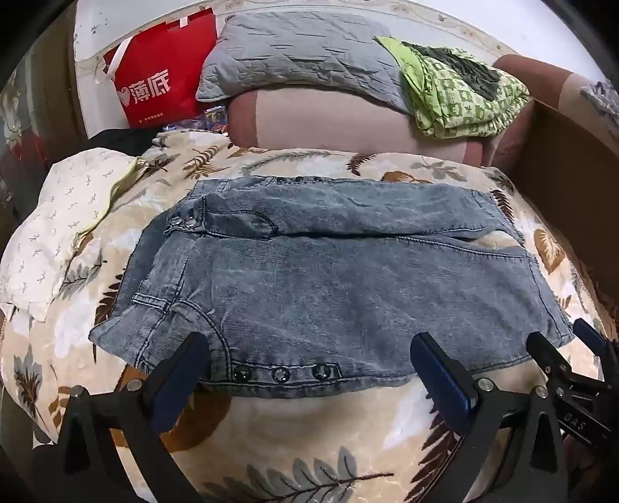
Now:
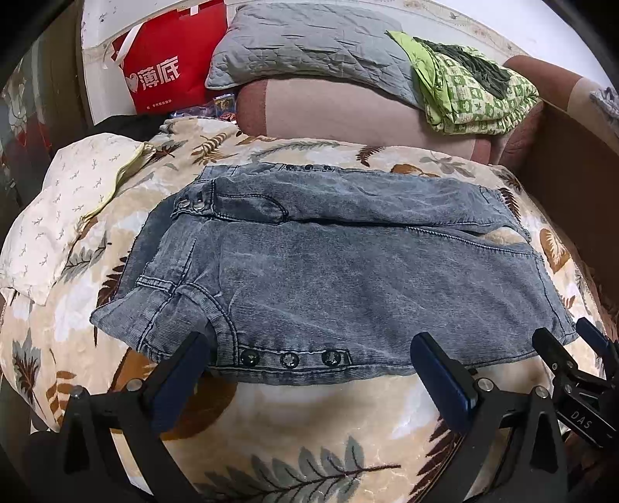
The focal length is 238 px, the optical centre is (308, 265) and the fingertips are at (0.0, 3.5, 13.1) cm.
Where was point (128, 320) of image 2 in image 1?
[125, 338]
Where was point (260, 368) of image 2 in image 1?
[253, 383]
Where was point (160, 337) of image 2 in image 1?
[156, 354]
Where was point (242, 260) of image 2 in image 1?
[234, 277]
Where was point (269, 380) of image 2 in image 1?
[262, 395]
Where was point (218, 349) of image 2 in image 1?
[212, 365]
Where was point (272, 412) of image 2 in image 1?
[266, 425]
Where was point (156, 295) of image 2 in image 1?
[152, 312]
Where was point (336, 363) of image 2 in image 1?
[326, 376]
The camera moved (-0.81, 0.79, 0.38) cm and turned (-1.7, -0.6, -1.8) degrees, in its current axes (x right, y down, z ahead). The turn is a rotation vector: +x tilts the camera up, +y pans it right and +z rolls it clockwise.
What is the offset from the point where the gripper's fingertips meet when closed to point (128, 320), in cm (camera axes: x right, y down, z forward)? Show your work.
Same point in image 1: (125, 338)
Lens distortion: too large to triangulate
Estimated depth ≈ 16.8 cm
Right of the camera ≈ -16.5 cm
Down from the camera ≈ 5.0 cm
From the fingertips = (right, down, depth) − fingertips = (-16.5, 5.0, 16.8) − (0.0, 3.5, 13.1) = (-16.5, 1.5, 3.7) cm
Is that point where the fingertips would close? no
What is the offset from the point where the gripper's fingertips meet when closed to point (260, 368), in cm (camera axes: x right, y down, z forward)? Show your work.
Same point in image 1: (253, 383)
Lens distortion: too large to triangulate
Estimated depth ≈ 16.3 cm
Right of the camera ≈ -3.5 cm
Down from the camera ≈ 7.7 cm
From the fingertips = (right, down, depth) − fingertips = (-3.5, 7.7, 16.3) − (0.0, 3.5, 13.1) = (-3.5, 4.2, 3.2) cm
Is that point where the fingertips would close? no
